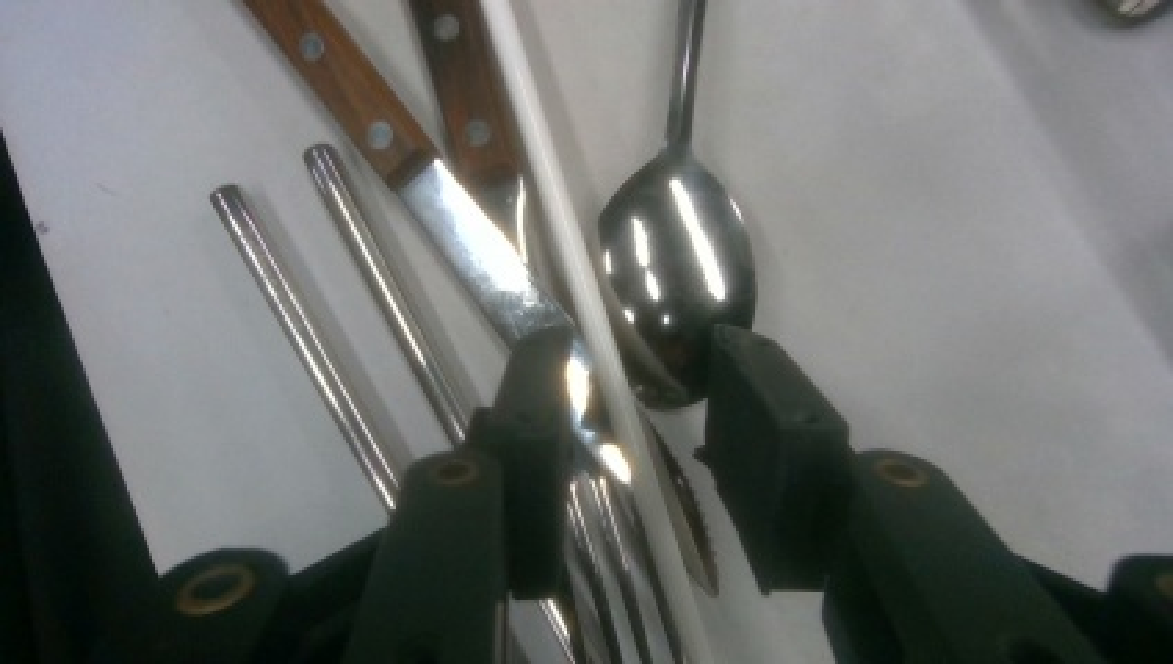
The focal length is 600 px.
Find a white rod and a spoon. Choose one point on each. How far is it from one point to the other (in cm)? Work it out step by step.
White rod: pixel (571, 255), depth ≈ 13.3 cm
Spoon: pixel (673, 242), depth ≈ 12.4 cm
Offset in the image plane ≈ 2.1 cm
Depth offset = 13.3 − 12.4 = 0.9 cm
Distance = √(offset in the image plane² + depth offset²) = √(2.1² + 0.9²) = 2.3 cm
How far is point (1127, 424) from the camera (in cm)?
12.7
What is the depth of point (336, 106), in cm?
13.3
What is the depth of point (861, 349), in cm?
13.1
